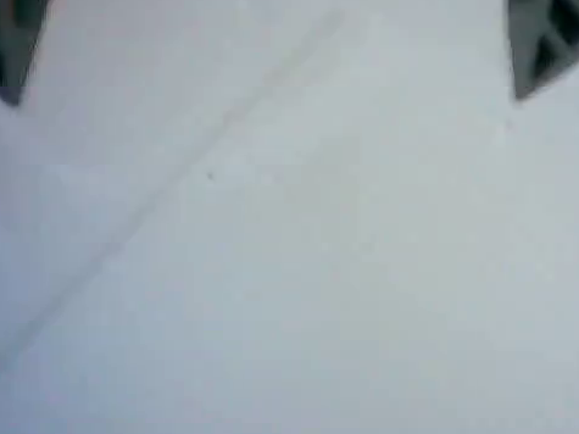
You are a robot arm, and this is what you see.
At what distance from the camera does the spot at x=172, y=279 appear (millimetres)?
244
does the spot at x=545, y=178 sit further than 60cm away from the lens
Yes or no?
no
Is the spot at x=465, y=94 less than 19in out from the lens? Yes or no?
yes
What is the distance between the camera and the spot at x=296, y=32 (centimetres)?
23.3
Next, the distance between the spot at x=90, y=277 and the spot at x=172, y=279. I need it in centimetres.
3.6
